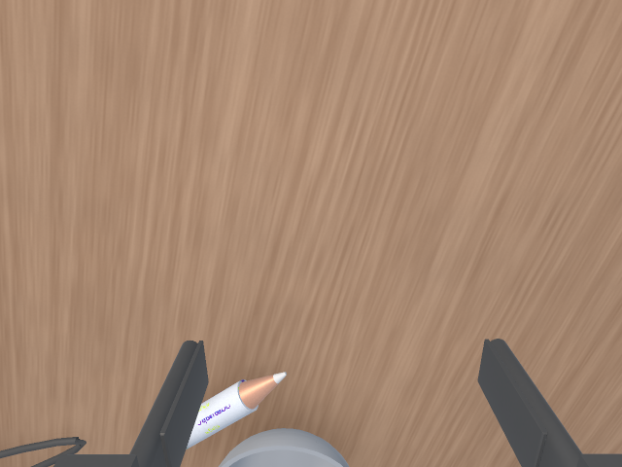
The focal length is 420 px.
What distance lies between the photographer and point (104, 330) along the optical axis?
0.735ft

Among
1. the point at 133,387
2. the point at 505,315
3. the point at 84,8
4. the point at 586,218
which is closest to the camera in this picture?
the point at 84,8

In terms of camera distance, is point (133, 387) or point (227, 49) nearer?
point (227, 49)

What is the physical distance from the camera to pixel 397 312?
0.714 feet

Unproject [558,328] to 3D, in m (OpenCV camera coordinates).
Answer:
(0.131, 0.050, 0.220)

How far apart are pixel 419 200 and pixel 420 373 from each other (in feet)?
0.335

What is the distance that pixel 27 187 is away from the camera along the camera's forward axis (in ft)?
0.633

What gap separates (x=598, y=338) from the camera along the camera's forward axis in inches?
8.76

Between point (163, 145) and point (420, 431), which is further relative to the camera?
point (420, 431)

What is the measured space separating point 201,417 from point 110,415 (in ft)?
0.210

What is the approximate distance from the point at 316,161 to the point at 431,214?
2.37 inches

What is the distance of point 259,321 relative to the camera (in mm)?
221

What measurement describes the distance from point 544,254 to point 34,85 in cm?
24.4

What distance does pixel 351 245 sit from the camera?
0.665 feet

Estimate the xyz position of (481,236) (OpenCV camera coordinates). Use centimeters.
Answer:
(8.2, 0.2, 20.0)

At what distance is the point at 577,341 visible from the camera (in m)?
0.223

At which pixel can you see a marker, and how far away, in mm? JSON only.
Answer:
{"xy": [231, 406], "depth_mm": 222}

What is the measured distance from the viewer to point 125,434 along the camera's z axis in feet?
0.834
